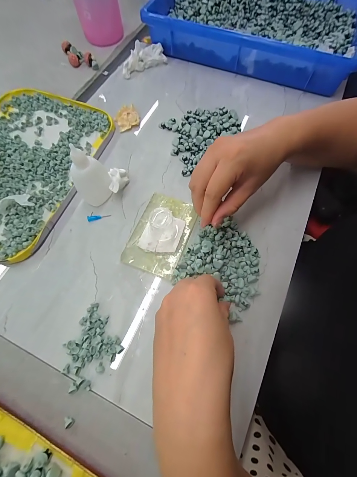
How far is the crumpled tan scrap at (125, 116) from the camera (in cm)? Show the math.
Edges: (115, 122), (138, 113)
Physical size ~ 4.1 cm
Size in the image = sqrt((138 - 115)**2 + (122 - 113)**2) = 25 px
Focal length ~ 220 px
Distance = focal length * physical size / size in the image = 220 * 4.1 / 25 = 36.1 cm
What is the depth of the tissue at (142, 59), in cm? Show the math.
Edges: (122, 74), (166, 56)
Physical size ~ 8.8 cm
Size in the image = sqrt((166 - 122)**2 + (74 - 56)**2) = 48 px
Distance = focal length * physical size / size in the image = 220 * 8.8 / 48 = 40.3 cm
